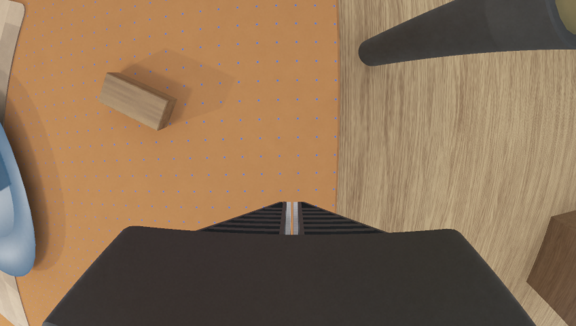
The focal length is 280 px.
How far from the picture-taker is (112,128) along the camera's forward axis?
0.641ft

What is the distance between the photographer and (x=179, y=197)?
21.3cm

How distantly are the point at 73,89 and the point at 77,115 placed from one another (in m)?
0.023

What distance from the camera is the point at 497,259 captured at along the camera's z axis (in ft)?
3.566

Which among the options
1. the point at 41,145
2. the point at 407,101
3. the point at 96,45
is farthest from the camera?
the point at 407,101

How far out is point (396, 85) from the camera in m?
0.855

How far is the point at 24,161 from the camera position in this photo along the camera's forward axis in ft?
0.659

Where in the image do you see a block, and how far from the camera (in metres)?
[137, 100], 0.172 metres

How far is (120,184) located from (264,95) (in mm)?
144

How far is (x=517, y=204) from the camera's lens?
1.001 m

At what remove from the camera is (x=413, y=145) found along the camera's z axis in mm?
914

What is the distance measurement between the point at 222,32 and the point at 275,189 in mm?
123

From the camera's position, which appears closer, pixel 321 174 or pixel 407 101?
pixel 321 174

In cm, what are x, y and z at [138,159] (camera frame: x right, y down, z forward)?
(-12.1, -0.3, 20.3)

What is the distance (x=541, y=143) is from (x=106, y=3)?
5.008 feet

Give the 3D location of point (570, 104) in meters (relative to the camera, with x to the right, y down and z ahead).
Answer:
(1.416, -0.295, 0.862)

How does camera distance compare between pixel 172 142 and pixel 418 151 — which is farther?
pixel 418 151

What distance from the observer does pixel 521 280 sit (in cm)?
115.4
